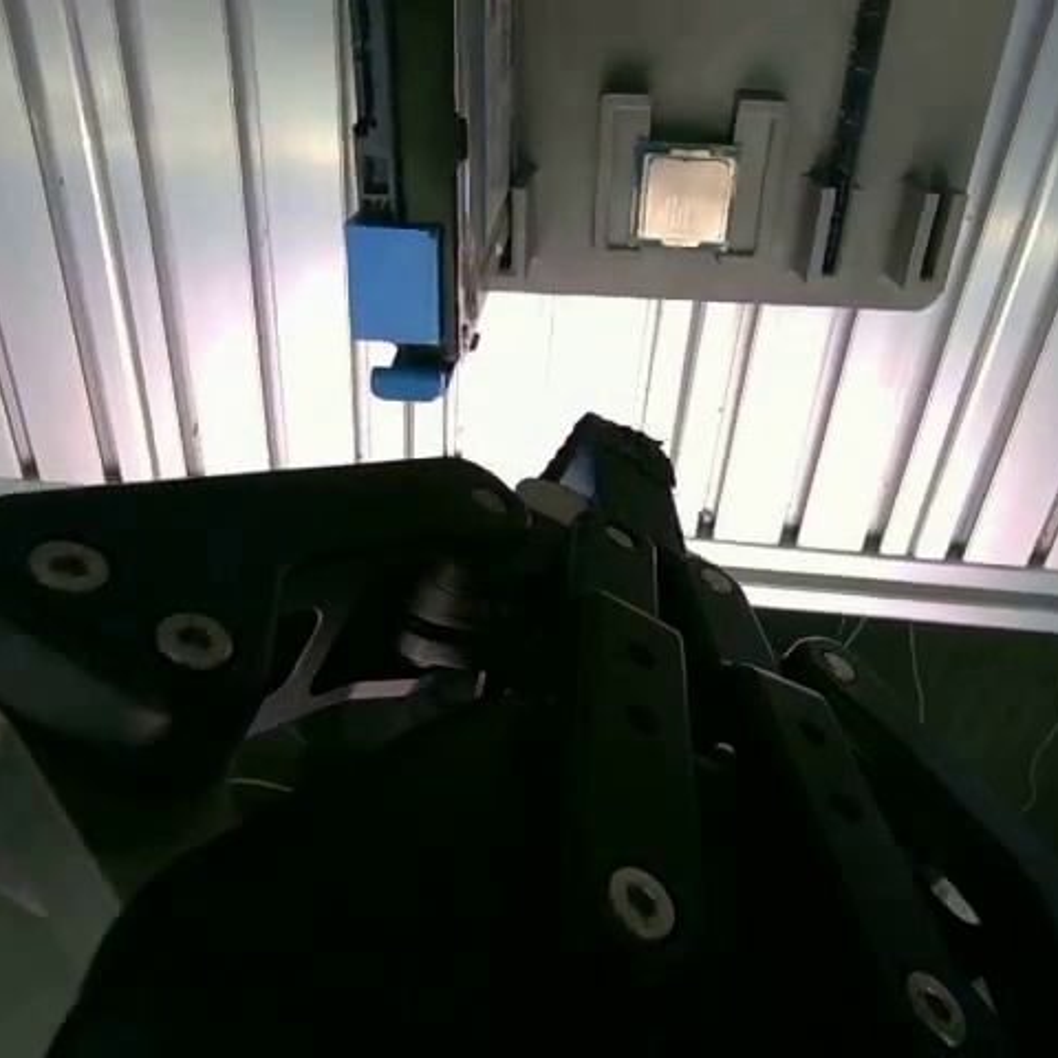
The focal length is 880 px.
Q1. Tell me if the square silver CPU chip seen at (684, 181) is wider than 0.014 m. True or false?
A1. true

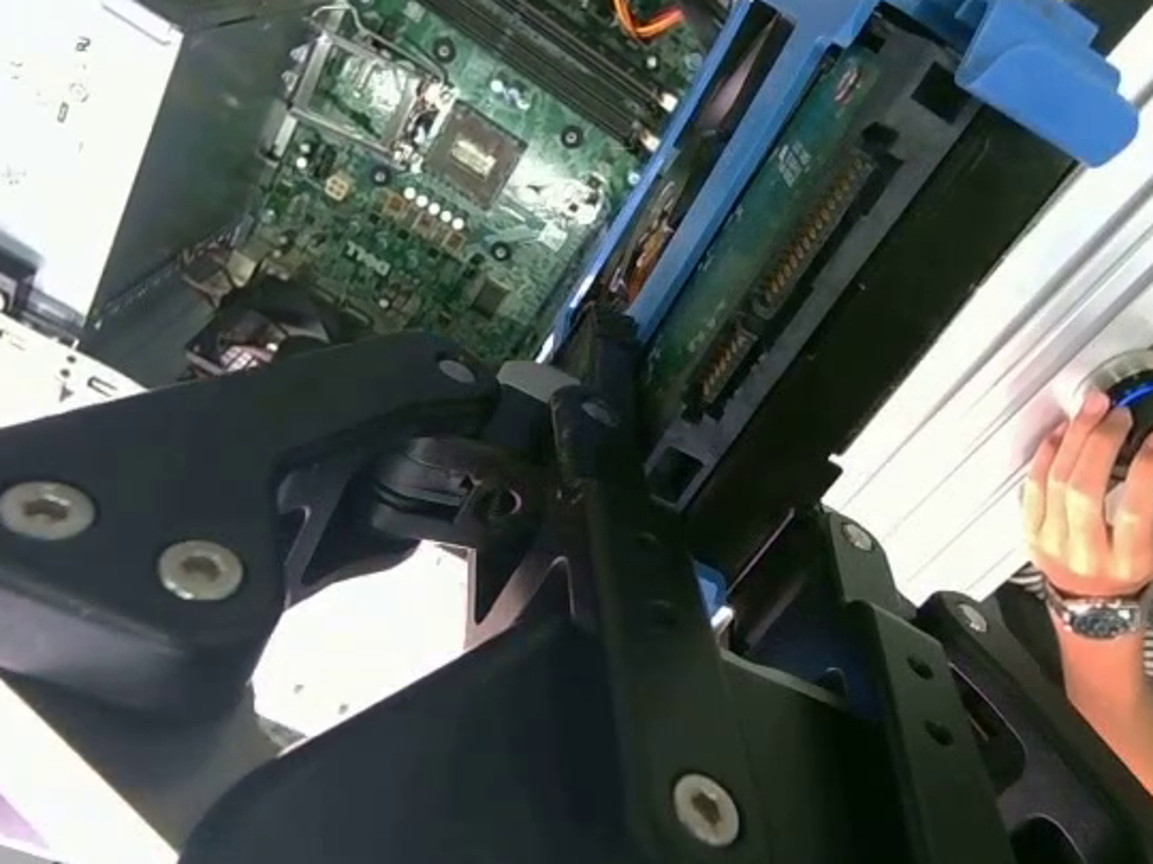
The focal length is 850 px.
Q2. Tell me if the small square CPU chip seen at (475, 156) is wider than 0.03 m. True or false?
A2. true

